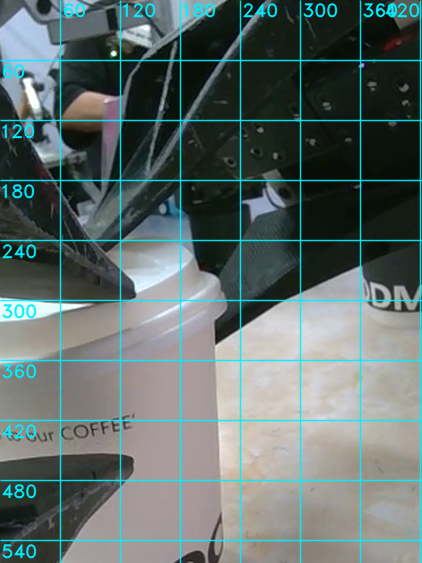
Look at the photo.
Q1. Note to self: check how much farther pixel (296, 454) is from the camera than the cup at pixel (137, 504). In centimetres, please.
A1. 12.6 cm

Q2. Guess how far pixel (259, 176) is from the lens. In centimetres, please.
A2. 24.8 cm

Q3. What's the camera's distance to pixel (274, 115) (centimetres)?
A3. 22.2 cm

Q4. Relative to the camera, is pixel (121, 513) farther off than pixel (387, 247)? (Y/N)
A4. N

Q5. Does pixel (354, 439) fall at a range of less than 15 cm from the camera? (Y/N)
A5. N

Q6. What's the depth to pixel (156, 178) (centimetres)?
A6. 19.0 cm

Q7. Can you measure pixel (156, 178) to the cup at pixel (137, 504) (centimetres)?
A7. 9.8 cm

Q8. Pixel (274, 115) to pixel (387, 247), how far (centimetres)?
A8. 6.0 cm

